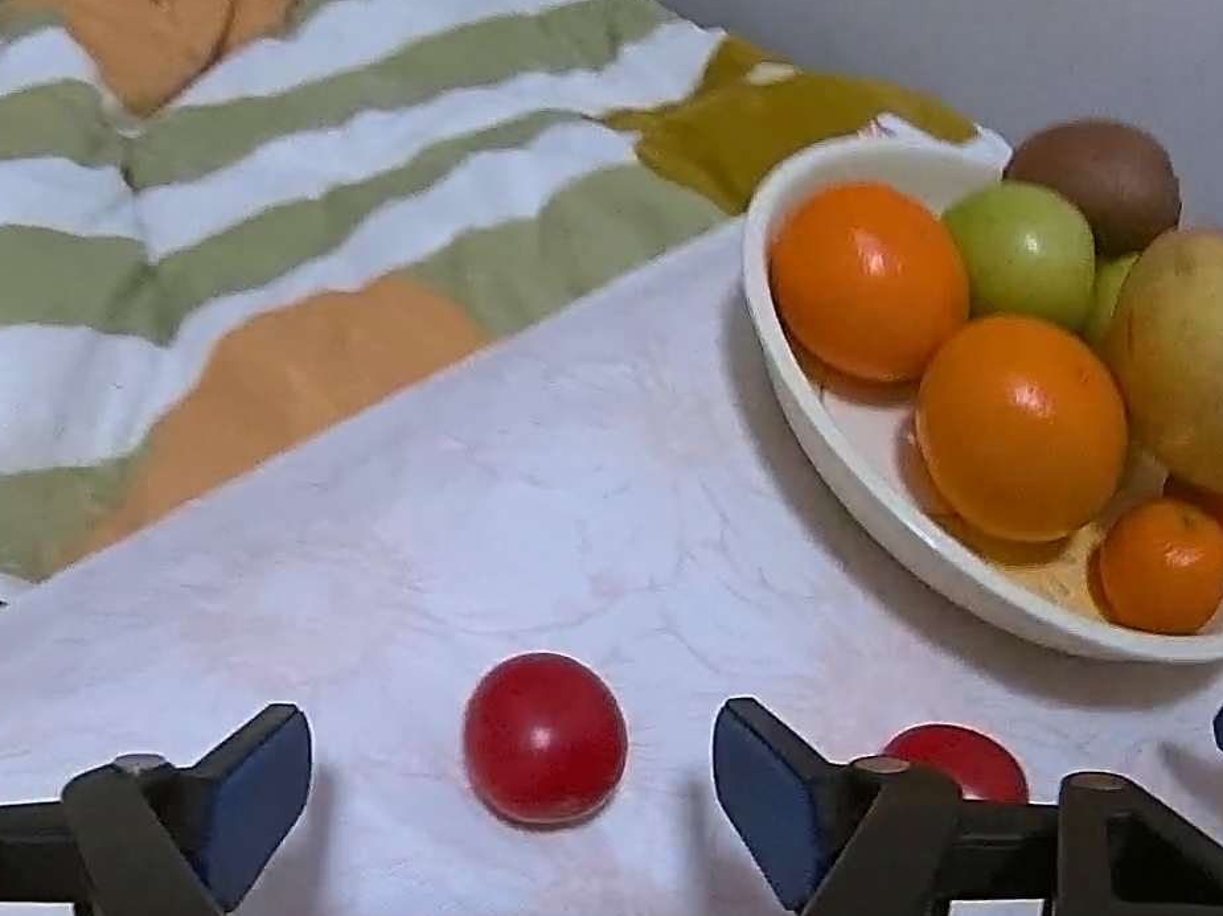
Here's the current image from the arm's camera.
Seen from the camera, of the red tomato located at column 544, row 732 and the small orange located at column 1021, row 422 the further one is the small orange.
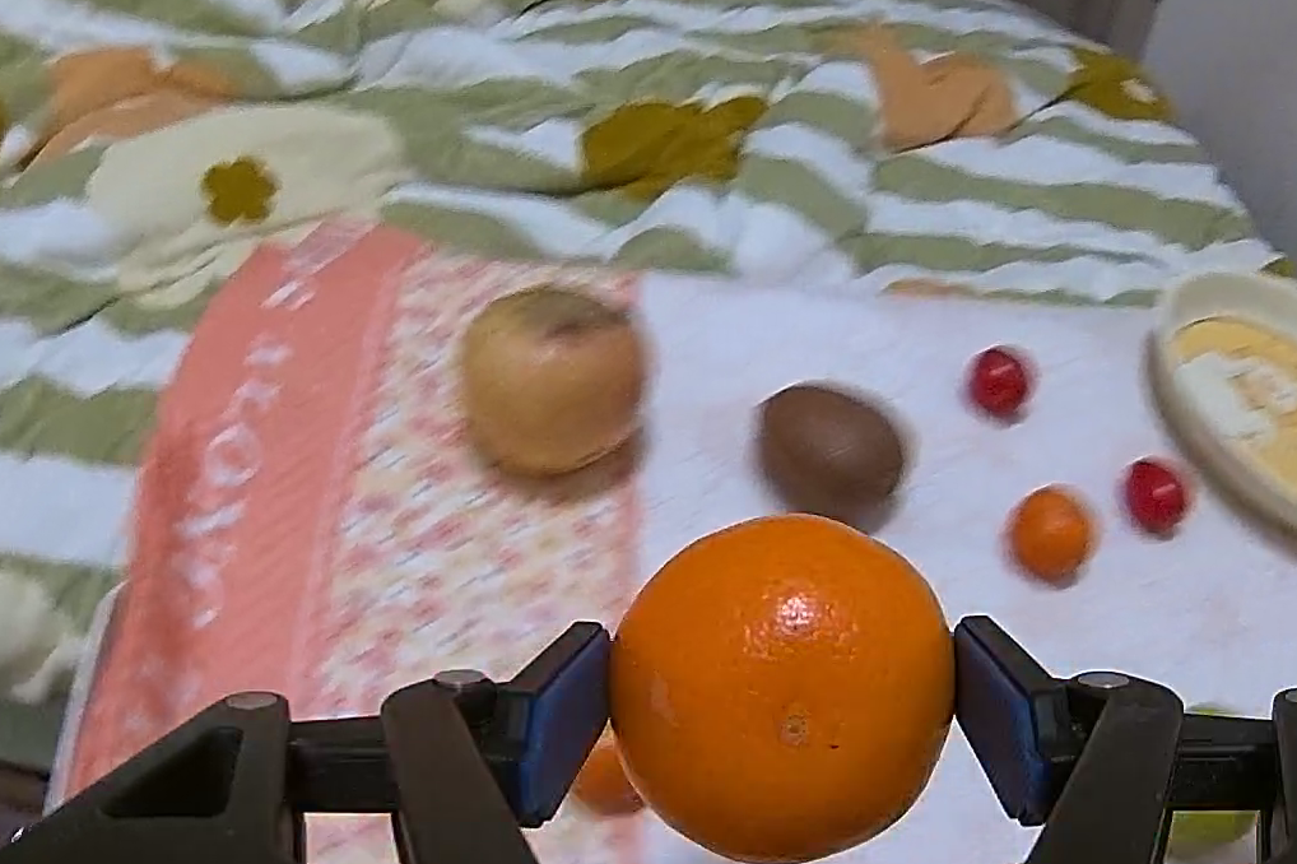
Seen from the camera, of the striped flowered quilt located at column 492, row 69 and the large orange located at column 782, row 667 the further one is the striped flowered quilt.
